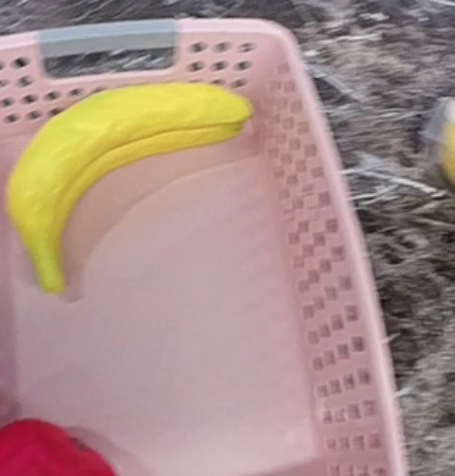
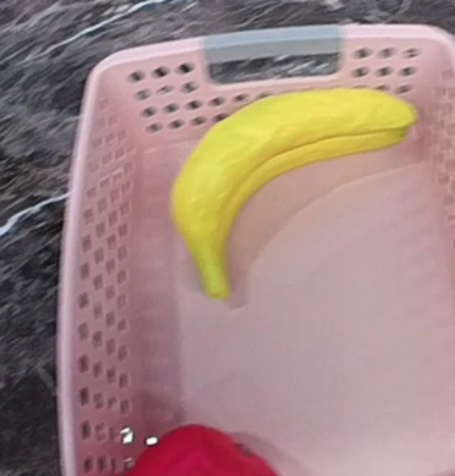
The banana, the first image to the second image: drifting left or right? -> Right.
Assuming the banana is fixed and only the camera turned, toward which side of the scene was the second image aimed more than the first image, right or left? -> Left.
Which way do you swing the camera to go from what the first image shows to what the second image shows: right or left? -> Left.
